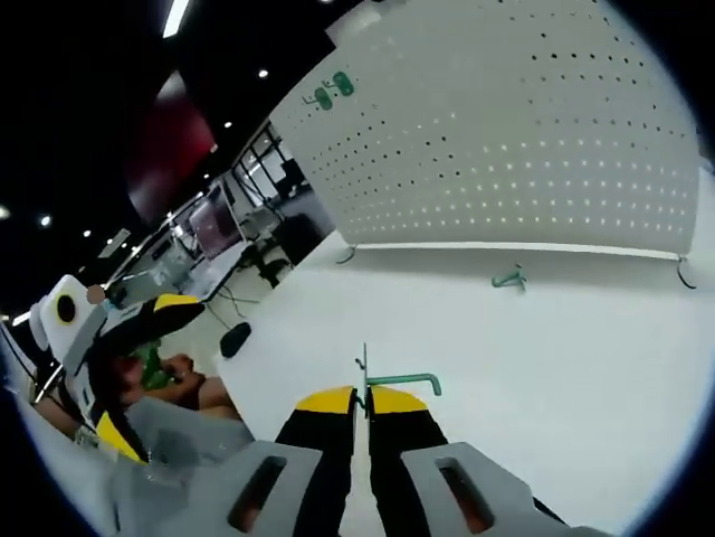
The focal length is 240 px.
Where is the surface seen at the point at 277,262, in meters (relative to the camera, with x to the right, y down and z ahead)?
(-1.255, -0.220, 3.379)

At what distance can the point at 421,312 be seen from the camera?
1.003 ft

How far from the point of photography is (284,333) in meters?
0.426

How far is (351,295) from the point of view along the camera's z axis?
1.374ft

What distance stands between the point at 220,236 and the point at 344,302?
2.090 ft

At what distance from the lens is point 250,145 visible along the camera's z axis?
184.48 inches

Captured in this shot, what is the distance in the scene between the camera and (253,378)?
359 mm

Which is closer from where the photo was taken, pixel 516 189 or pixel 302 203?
pixel 516 189

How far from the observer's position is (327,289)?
476 millimetres

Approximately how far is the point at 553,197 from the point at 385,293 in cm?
29.0

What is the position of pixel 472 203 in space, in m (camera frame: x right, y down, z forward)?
(0.159, -0.106, 0.302)

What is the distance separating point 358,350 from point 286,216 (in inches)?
108.49

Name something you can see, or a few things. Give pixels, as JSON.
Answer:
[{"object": "white table", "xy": [581, 369]}]

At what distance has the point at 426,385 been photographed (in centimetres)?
22.0

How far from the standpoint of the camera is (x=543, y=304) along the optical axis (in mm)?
210

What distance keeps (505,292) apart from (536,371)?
11.6 cm

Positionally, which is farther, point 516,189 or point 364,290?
point 364,290

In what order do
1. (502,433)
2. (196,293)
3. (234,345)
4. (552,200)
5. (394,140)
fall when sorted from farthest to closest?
(196,293)
(234,345)
(394,140)
(552,200)
(502,433)
